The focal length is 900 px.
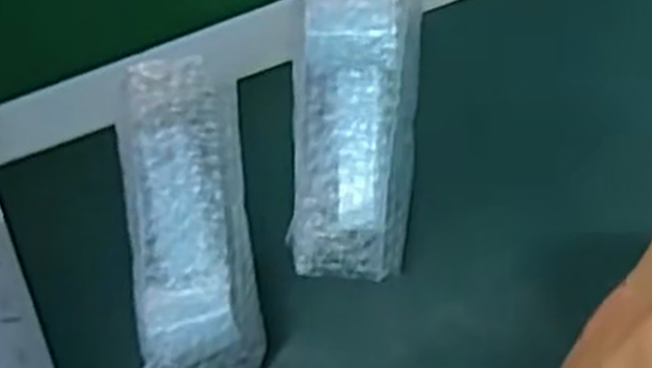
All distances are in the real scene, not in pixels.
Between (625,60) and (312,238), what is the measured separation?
0.263 metres

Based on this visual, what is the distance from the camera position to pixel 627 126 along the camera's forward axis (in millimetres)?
630

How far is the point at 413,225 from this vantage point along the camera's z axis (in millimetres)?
588

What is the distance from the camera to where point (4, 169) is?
2.207 feet

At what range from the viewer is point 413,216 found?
1.934 ft

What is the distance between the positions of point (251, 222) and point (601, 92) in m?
0.262

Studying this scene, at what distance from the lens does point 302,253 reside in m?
0.551

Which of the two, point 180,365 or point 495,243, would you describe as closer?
point 180,365

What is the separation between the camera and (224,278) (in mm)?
562

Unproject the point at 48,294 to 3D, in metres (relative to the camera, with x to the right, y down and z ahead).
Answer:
(-0.201, 0.082, 0.682)

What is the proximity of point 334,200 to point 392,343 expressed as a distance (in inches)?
4.71

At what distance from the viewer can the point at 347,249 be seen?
548 mm

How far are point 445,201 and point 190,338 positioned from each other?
0.620ft

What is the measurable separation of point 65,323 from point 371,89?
0.305 meters

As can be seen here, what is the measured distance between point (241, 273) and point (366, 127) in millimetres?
121

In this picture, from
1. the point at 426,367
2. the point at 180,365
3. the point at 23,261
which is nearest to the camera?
the point at 180,365

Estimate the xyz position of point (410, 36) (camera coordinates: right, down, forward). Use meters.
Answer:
(0.052, -0.090, 0.557)

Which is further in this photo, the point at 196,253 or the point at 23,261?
the point at 23,261

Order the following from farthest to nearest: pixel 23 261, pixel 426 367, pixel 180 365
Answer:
pixel 23 261 → pixel 426 367 → pixel 180 365

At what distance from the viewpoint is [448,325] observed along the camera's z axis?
599 mm

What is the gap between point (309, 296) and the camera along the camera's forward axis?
60.6 cm

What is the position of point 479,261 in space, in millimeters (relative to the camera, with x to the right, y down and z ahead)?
(106, 53, 610)
